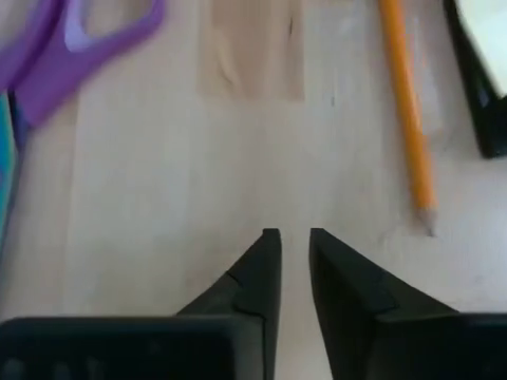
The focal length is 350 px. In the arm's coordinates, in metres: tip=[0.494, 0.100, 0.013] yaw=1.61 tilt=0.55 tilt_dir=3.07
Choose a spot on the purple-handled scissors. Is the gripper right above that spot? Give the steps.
Purple-handled scissors: at (24, 74)
Spot straight below the gripper: (294, 247)
Error right in the picture ≈ -0.095 m
Error up in the picture ≈ 0.059 m
Picture right, in the arm's axes = (cos(yaw), sin(yaw)) = (cos(1.61), sin(1.61)) = (-0.039, 0.999)
Picture up, in the arm's axes = (-sin(yaw), cos(yaw)) = (-0.999, -0.039)
Move = error right × picture right + error up × picture up = -0.095 × (-0.039, 0.999) + 0.059 × (-0.999, -0.039) = (-0.055, -0.097) m
Target = tip + move = (0.494, 0.100) + (-0.055, -0.097) = (0.439, 0.003) m
Distance to move = √((-0.055)² + (-0.097)²) = 0.112 m
Lined up (within 0.02 m)? 0.112 ≥ 0.02, so no
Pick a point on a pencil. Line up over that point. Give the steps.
Pencil: at (426, 206)
Spot straight below the gripper: (294, 247)
Error right in the picture ≈ 0.053 m
Error up in the picture ≈ 0.016 m
Picture right, in the arm's axes = (cos(yaw), sin(yaw)) = (cos(1.61), sin(1.61)) = (-0.039, 0.999)
Picture up, in the arm's axes = (-sin(yaw), cos(yaw)) = (-0.999, -0.039)
Move = error right × picture right + error up × picture up = 0.053 × (-0.039, 0.999) + 0.016 × (-0.999, -0.039) = (-0.018, 0.052) m
Target = tip + move = (0.494, 0.100) + (-0.018, 0.052) = (0.476, 0.152) m
Distance to move = √((-0.018)² + 0.052²) = 0.055 m
Lined up before moving (within 0.02 m)? 0.055 ≥ 0.02, so no
